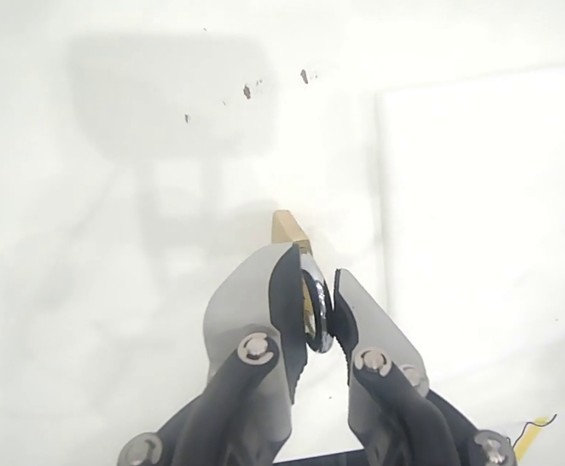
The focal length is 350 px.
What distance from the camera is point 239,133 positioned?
0.480 feet

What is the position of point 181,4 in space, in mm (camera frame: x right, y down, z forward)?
(-34, -76, 127)

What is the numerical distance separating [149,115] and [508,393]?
0.326 meters

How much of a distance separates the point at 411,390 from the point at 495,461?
0.022m

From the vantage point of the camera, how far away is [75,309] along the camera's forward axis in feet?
0.544

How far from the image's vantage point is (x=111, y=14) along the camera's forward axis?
0.413 feet

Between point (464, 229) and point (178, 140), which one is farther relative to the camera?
point (464, 229)

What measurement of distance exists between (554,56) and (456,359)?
0.622ft

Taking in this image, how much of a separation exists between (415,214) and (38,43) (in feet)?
0.538

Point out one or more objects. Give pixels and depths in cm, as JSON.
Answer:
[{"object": "lock", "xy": [288, 232], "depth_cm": 14.6}]

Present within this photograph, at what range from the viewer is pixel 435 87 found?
150 millimetres

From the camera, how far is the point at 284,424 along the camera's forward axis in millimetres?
90

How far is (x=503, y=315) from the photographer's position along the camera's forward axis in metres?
0.215

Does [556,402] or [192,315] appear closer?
[192,315]

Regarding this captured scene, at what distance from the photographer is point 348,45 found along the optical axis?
139mm

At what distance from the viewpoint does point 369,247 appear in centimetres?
17.7

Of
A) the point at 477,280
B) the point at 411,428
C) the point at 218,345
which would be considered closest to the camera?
the point at 411,428

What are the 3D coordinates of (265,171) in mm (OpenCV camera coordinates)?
(-7, -26, 154)
